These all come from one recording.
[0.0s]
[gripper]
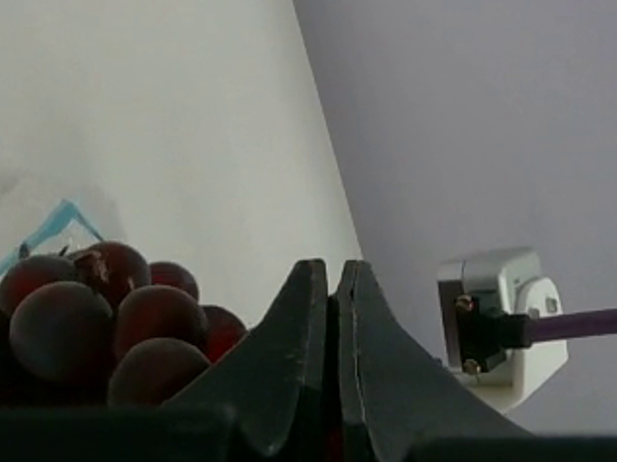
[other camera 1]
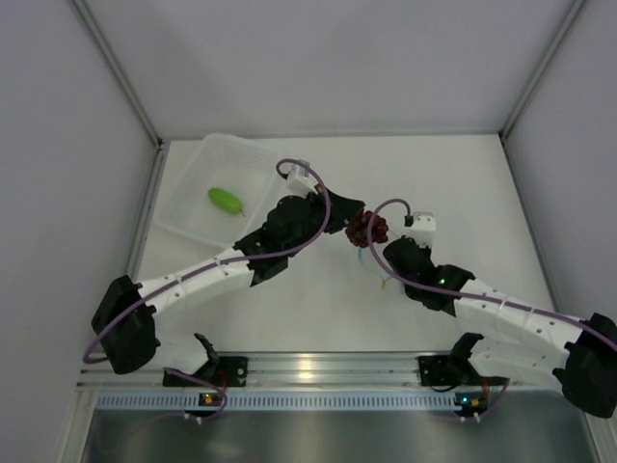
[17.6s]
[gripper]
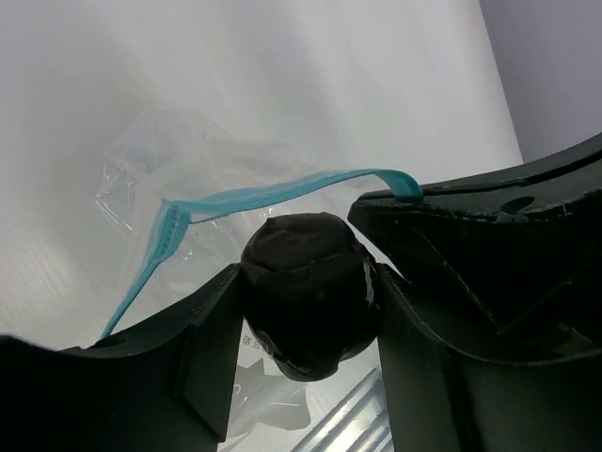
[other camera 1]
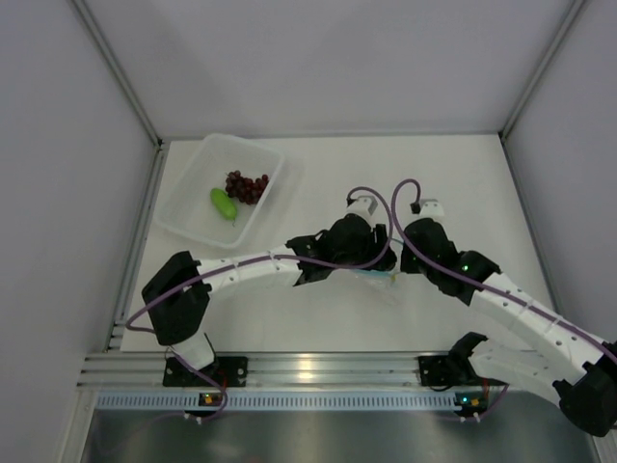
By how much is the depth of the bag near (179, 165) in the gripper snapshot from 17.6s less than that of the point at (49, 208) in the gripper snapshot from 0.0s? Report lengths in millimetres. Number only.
174
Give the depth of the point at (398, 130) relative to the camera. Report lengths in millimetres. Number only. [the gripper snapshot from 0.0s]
716
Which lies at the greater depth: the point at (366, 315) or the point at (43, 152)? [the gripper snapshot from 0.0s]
point at (43, 152)
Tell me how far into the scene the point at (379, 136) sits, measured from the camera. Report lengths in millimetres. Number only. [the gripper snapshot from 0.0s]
726
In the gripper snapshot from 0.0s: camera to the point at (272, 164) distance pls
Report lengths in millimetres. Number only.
622
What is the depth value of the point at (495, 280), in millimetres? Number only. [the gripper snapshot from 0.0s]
237
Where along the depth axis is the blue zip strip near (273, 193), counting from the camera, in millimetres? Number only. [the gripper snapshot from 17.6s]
155
